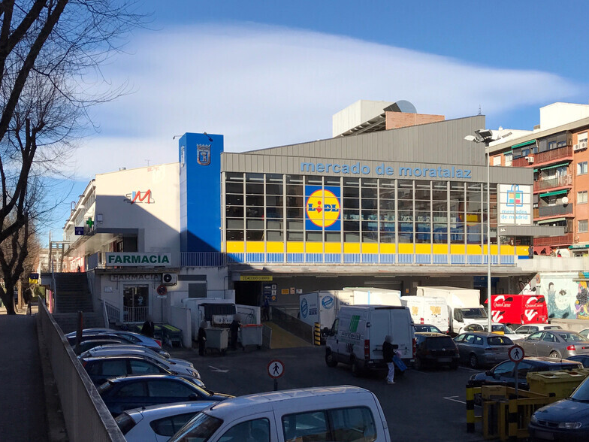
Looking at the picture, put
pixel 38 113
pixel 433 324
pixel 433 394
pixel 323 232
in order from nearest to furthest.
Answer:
pixel 433 394
pixel 38 113
pixel 433 324
pixel 323 232

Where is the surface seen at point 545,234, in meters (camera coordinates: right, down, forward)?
(19.31, 1.01, 49.88)

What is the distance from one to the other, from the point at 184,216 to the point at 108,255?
6701 millimetres

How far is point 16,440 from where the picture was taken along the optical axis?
11.0 metres

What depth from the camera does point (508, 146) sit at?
66139 millimetres

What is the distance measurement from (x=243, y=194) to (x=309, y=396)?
1423 inches

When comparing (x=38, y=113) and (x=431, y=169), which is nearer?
(x=38, y=113)

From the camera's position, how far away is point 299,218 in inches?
1751

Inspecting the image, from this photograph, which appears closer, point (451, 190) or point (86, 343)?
point (86, 343)

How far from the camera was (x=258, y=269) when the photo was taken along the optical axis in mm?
42836

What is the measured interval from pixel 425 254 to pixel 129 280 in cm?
2128

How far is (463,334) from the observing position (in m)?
27.1

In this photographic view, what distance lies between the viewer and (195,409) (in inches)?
370

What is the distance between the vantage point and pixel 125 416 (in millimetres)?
9351

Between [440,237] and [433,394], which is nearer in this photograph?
[433,394]

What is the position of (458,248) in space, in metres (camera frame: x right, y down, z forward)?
(12.23, 2.04, 48.20)

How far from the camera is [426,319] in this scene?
3612 cm

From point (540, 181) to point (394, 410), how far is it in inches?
1999

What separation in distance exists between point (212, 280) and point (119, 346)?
76.5 ft

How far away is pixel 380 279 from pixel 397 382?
26.3 metres

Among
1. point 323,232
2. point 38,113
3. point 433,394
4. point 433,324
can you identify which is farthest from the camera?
point 323,232

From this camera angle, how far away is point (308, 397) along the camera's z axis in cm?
776

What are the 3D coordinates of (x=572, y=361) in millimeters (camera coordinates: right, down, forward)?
(7992, 4034, 18638)
